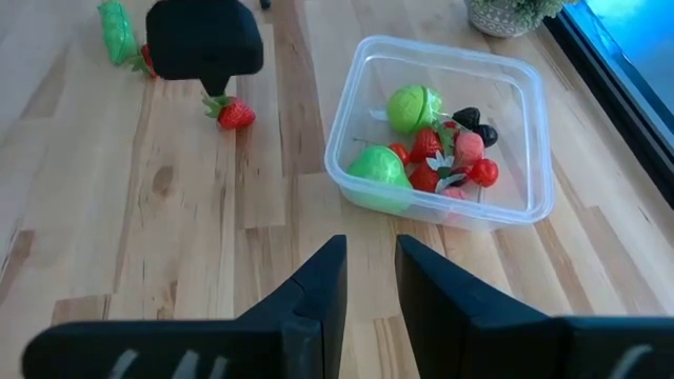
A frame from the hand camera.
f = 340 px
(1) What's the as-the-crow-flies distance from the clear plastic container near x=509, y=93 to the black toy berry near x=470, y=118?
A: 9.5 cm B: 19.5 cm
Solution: A
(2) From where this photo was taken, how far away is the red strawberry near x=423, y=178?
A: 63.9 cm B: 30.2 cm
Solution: B
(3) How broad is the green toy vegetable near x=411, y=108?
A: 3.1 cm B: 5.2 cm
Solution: B
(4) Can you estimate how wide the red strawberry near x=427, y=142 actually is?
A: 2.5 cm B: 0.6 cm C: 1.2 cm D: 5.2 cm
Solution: A
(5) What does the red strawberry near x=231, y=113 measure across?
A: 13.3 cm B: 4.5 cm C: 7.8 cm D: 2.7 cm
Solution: B
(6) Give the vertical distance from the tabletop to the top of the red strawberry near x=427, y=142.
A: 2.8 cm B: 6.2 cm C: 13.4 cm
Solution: A
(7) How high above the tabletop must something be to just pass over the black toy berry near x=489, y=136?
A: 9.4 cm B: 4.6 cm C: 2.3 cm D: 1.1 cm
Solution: C
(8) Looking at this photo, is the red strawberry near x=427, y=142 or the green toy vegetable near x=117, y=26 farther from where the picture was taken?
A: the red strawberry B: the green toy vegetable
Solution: B
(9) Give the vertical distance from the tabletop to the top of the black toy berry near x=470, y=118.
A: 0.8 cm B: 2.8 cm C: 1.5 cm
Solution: B
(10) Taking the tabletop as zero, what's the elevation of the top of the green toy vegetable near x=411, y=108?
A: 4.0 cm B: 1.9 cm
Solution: A
